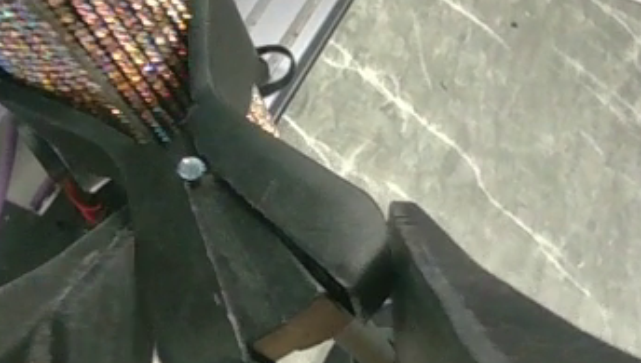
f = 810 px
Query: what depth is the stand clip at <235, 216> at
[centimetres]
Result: 13.8 centimetres
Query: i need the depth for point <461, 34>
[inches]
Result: 20.4 inches
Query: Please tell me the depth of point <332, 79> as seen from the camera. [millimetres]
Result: 508 millimetres
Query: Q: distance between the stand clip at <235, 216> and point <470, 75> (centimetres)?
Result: 38.9 centimetres
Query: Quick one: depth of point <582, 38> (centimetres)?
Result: 51.1 centimetres
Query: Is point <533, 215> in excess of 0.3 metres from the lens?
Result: Yes
